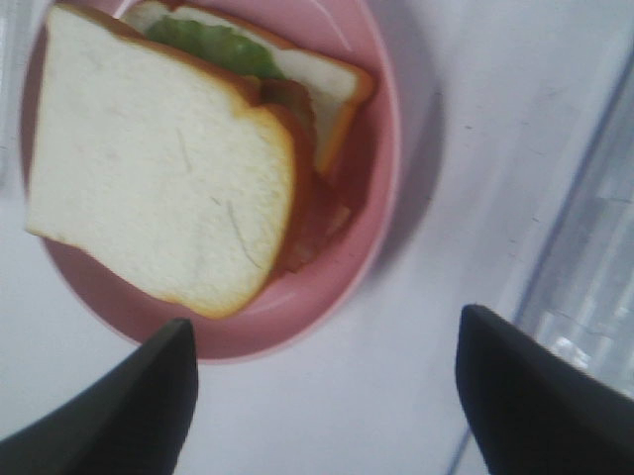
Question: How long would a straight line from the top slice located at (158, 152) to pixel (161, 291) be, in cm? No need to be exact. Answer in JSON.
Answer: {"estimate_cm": 6}

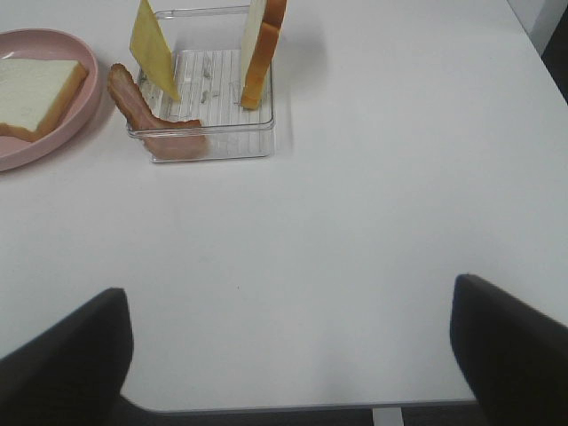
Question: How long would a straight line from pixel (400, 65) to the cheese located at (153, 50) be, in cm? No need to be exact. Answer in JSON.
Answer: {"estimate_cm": 27}

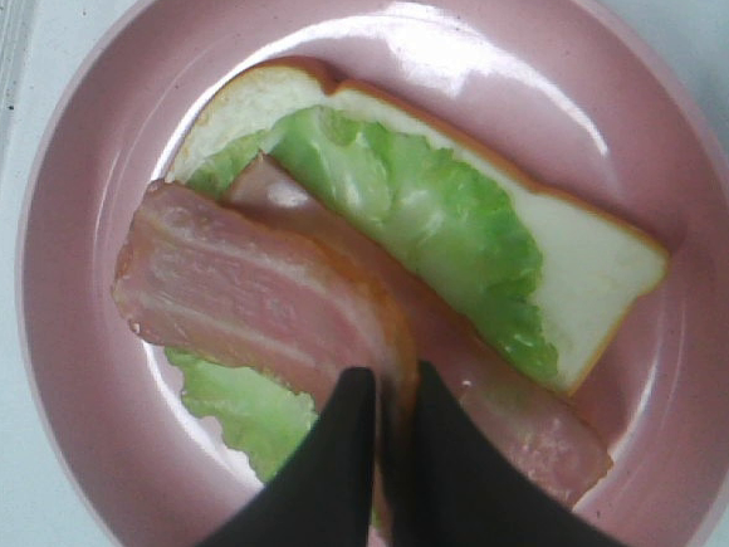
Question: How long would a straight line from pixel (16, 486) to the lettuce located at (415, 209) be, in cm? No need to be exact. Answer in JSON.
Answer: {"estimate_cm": 20}

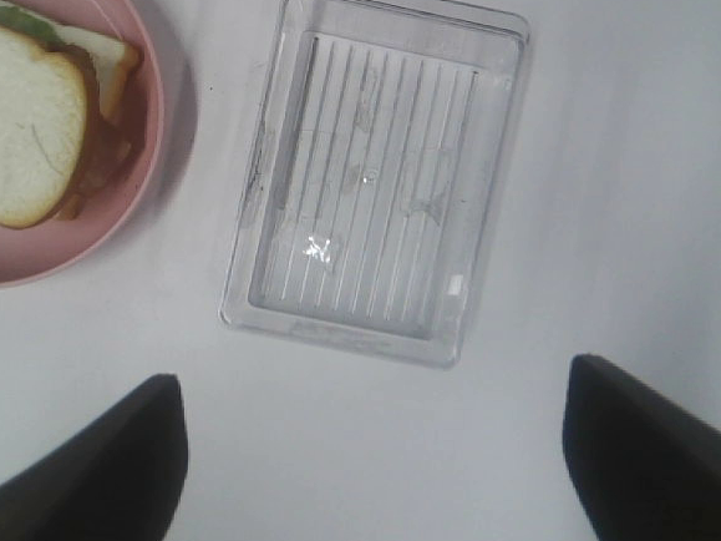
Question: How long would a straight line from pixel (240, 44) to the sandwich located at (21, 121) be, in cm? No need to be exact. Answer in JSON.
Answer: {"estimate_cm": 13}

